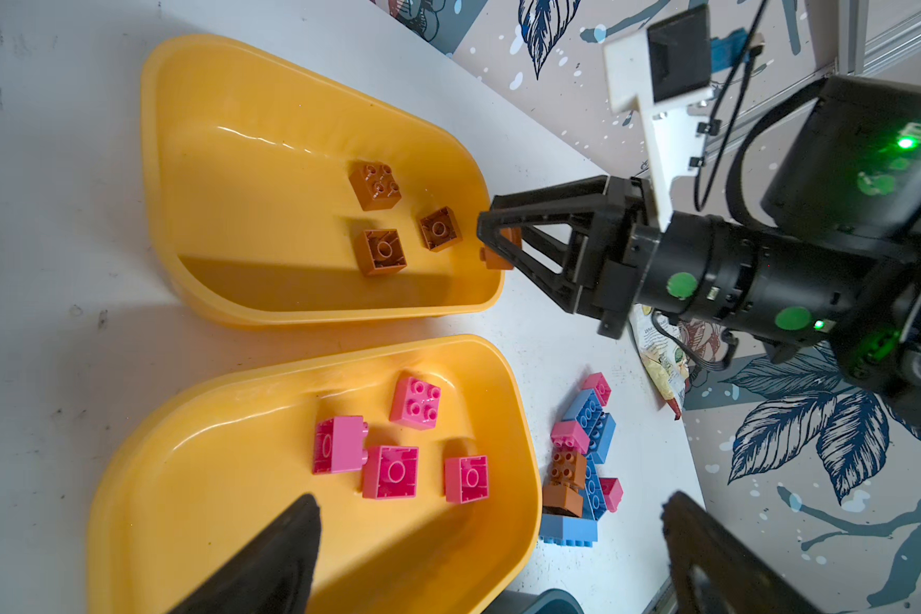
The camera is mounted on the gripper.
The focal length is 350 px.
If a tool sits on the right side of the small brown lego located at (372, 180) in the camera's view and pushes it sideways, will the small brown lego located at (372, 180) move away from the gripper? Yes
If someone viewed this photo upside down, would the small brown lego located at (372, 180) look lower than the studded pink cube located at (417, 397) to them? Yes
